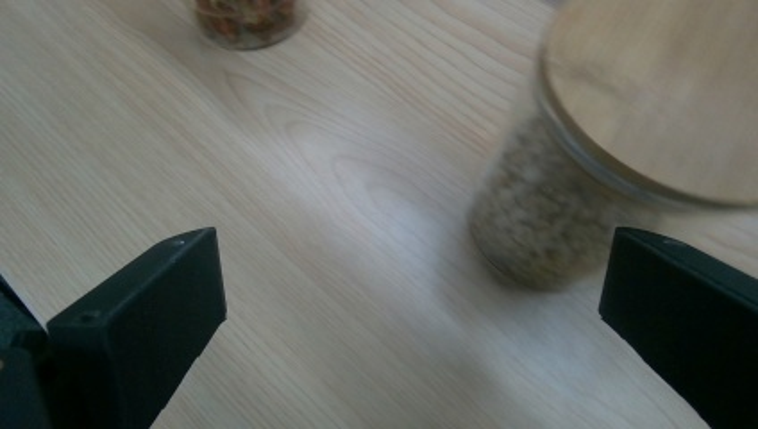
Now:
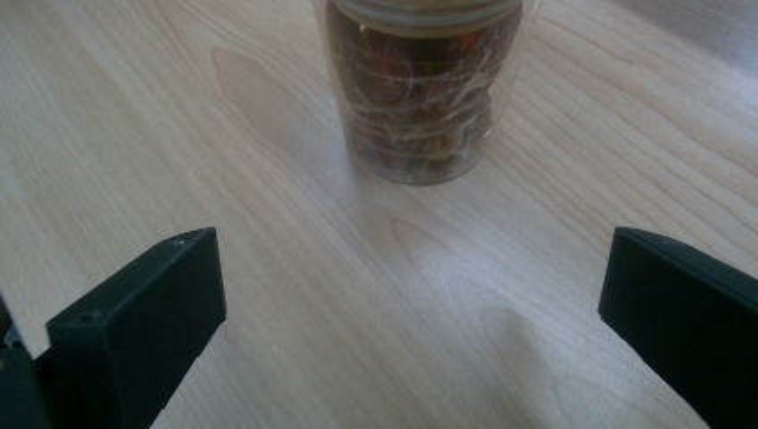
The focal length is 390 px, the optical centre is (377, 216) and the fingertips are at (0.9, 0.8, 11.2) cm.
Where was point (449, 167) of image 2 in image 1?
[270, 35]
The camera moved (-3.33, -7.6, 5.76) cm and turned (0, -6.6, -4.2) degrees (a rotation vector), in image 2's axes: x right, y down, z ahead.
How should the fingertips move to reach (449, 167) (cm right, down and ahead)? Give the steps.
In image 1: (270, 35)
Lens distortion: small
With the camera's turn undone = (270, 35) rotated by (0, 6.6, 4.2) degrees = (330, 33)
Parallax in y = 33 − 167 = -134 px
Pixels from centre = 33 − 216 = -183 px
Depth = (focal length × move down − pixels from centre × move ahead) / parallax = (390 × (-7.6) − (-183) × 5.76) / (-134) = (-2964 − (-1054.08)) / (-134) = -1909.92 / (-134) = 14.3 cm
Right of the camera = (x − centre x) × depth / focal length = (449 − 377) × 14.3 / 390 = 2.6 cm
Down from the camera = (y − centre y) × depth / focal length = (167 − 216) × 14.3 / 390 = -1.8 cm
From the fingertips = (right, down, depth) − fingertips = (2.6, -1.8, 14.3) − (0.9, 0.8, 11.2) = (1.7, -2.6, 3.1) cm
Between the fingers? no
